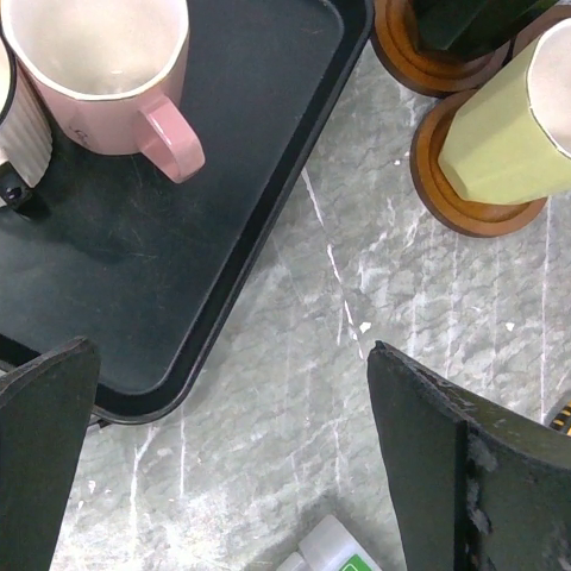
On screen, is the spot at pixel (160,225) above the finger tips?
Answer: Yes
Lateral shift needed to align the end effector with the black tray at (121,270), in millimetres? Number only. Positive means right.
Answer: -79
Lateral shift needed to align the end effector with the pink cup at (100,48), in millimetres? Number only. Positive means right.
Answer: -72
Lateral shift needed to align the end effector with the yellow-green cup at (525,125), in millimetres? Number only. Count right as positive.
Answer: 145
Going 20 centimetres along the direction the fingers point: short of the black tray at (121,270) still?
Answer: No
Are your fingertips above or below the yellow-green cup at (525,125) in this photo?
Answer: Below
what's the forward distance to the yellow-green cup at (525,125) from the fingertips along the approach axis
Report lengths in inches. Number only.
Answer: 6.0
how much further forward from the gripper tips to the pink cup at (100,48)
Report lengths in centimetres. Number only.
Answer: 17.5
